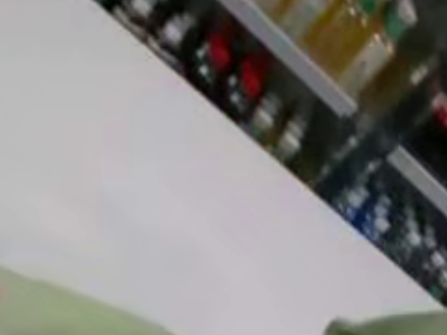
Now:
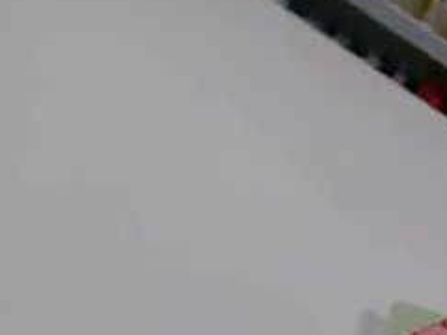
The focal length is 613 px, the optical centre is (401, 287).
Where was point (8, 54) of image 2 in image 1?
out of view
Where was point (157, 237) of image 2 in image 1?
out of view
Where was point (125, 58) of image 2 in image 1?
out of view
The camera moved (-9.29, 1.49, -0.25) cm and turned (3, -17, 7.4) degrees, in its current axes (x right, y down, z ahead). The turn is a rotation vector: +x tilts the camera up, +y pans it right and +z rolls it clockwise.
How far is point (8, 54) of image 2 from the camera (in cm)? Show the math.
In image 1: out of view, so can't triangulate
Estimated depth ≈ 30.2 cm
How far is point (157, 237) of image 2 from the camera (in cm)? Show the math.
In image 1: out of view, so can't triangulate
Estimated depth ≈ 27.0 cm
